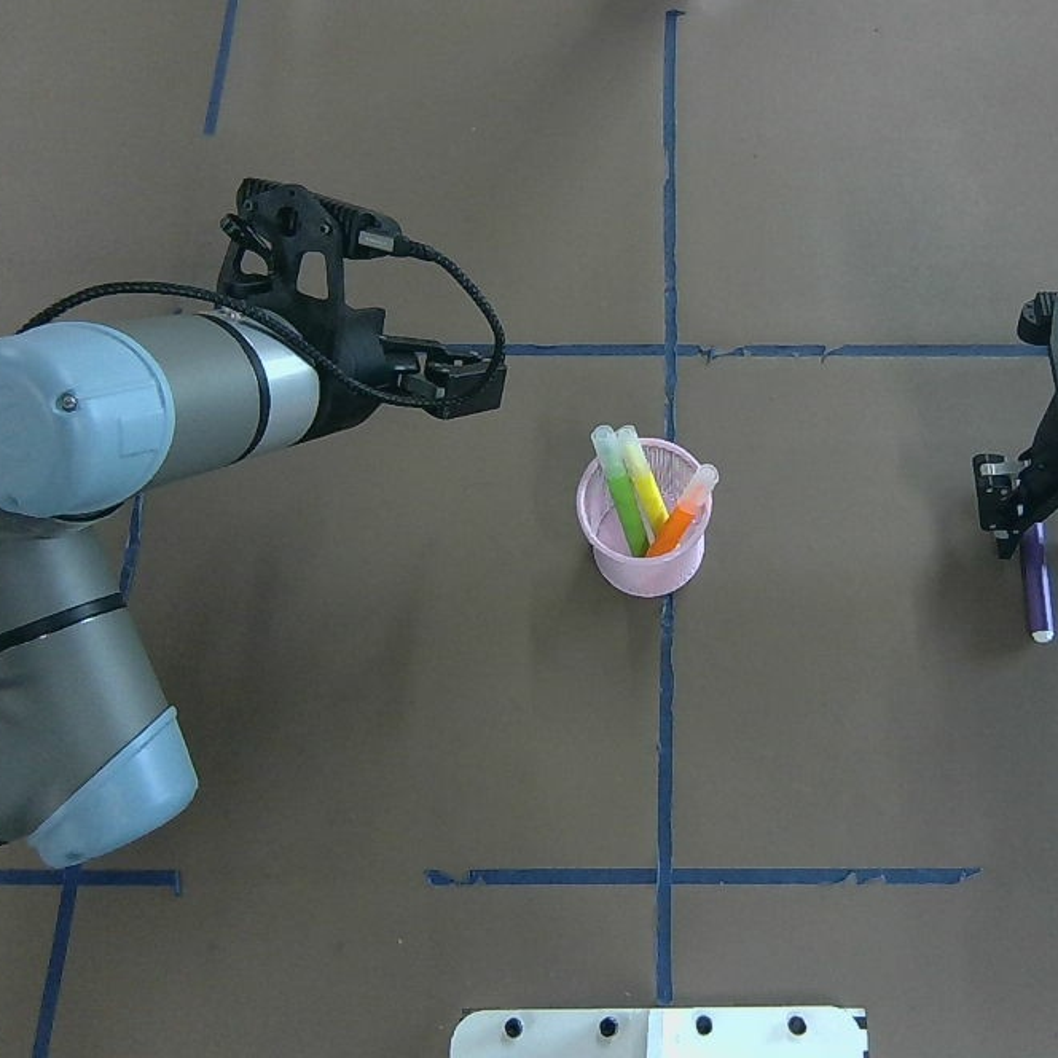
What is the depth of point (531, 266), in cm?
92.8
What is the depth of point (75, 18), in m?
1.02
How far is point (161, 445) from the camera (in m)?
0.47
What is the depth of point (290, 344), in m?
0.55
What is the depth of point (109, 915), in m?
0.74
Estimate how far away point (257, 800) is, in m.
0.77
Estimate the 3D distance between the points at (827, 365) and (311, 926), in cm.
55.2
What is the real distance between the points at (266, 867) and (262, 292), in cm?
41.3
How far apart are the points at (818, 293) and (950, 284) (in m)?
0.11
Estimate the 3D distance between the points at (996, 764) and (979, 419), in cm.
26.6
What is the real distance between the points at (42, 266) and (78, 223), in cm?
4.7
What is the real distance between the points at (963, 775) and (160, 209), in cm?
78.9
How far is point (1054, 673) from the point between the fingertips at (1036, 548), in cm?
9.2
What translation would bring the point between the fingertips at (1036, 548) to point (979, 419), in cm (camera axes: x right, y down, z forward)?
-3.0, -9.9, 4.9
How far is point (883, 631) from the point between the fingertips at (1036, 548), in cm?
13.2
